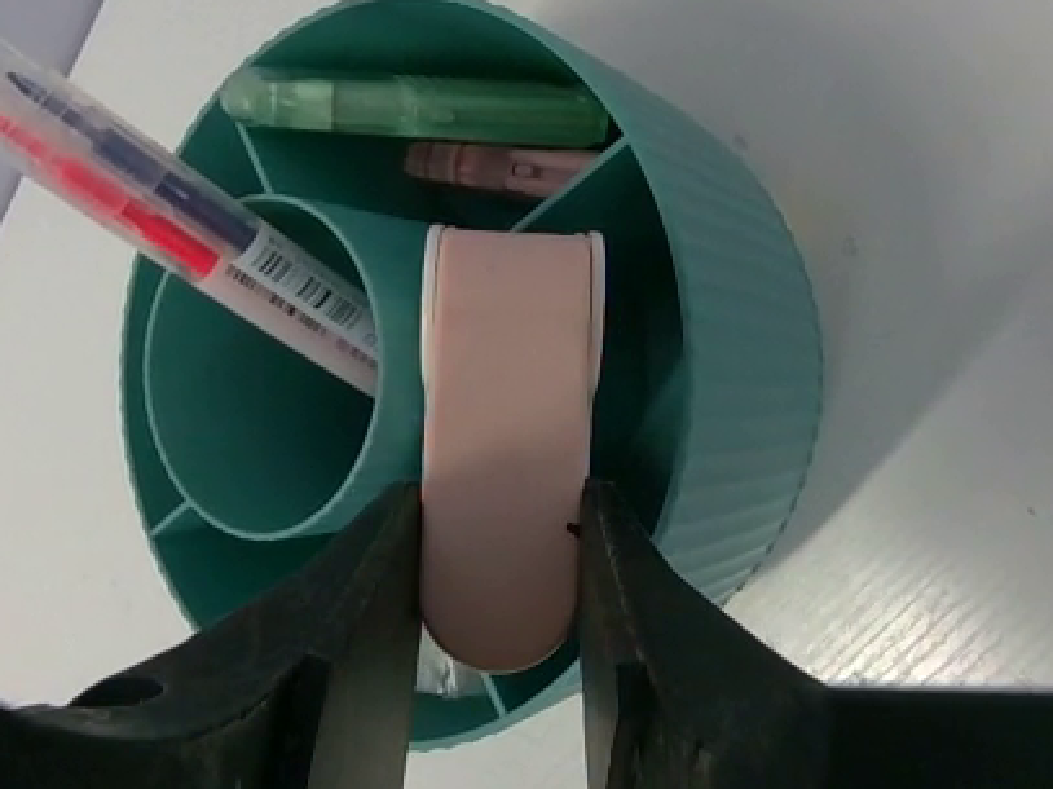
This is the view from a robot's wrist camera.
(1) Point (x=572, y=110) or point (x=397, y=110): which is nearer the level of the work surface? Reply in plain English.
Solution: It's point (x=572, y=110).
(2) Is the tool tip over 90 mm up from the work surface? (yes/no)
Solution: yes
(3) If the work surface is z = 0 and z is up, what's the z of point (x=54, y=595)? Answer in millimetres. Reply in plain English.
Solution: It's 0 mm up.
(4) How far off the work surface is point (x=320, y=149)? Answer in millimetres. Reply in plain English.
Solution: Its height is 82 mm.
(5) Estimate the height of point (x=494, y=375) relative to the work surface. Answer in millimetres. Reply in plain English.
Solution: Its height is 128 mm.
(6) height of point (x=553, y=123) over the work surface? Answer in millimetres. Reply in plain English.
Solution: Its height is 62 mm.
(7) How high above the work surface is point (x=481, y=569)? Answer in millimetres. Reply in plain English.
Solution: Its height is 129 mm.
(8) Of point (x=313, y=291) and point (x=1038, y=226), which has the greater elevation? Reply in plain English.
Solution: Point (x=313, y=291) is higher.
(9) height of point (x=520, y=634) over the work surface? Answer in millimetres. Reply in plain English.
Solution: Its height is 127 mm.
